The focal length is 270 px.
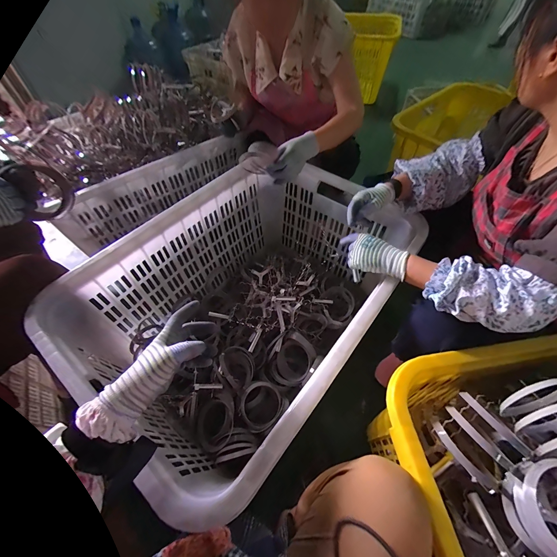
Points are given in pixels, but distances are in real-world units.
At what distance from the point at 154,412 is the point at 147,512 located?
0.614 ft

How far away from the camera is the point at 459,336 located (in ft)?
1.580

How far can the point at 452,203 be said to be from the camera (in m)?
0.707

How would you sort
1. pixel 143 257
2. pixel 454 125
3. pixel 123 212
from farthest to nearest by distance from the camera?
pixel 454 125 → pixel 123 212 → pixel 143 257

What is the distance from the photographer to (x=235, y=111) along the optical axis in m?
0.850

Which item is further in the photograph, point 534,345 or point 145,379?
point 534,345

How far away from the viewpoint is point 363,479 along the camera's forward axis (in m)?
0.371

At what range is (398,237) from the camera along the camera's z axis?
781 millimetres

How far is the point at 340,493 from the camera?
37.0 cm

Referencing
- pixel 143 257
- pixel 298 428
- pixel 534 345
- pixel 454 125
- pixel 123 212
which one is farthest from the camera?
pixel 454 125

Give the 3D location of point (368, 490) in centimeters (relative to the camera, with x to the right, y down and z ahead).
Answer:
(12.3, 28.8, 36.3)

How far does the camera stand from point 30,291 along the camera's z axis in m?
0.544

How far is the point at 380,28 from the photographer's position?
1637 mm

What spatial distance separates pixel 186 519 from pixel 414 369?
0.407 meters

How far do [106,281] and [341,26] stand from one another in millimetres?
895

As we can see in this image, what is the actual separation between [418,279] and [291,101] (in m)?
0.702

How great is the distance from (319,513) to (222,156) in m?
1.059

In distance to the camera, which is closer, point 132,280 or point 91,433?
point 91,433

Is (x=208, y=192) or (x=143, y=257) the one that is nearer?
(x=143, y=257)

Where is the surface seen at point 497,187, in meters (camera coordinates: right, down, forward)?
(0.473, -0.196, 0.575)

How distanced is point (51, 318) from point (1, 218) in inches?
8.29

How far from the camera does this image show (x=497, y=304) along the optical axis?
17.49 inches

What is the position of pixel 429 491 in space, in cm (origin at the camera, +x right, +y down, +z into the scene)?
(20.9, 29.6, 37.0)
